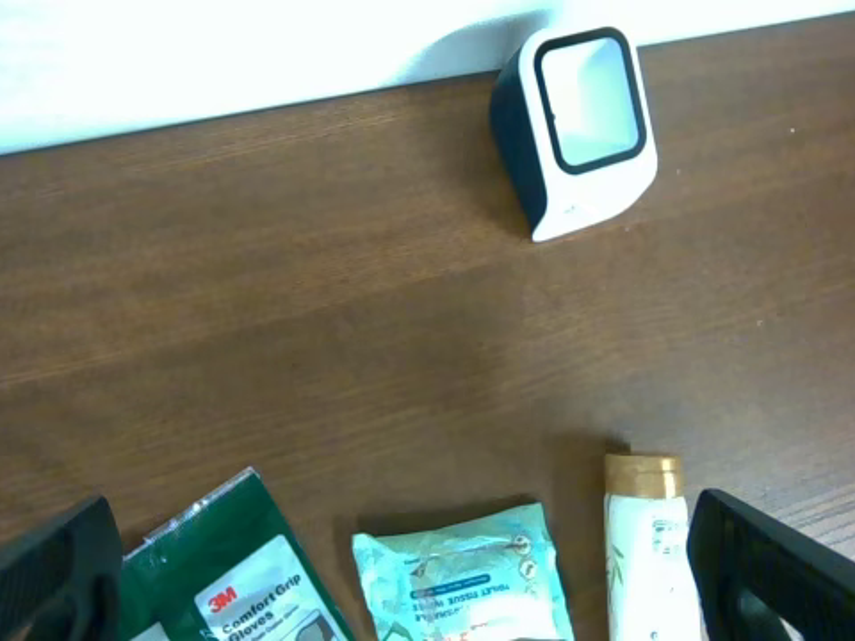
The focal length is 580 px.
If the white tube gets towed away from the middle of the image, which side goes first, right or left?

right

If this photo were mirrored left to right, would the white tube end up on the left half?

yes

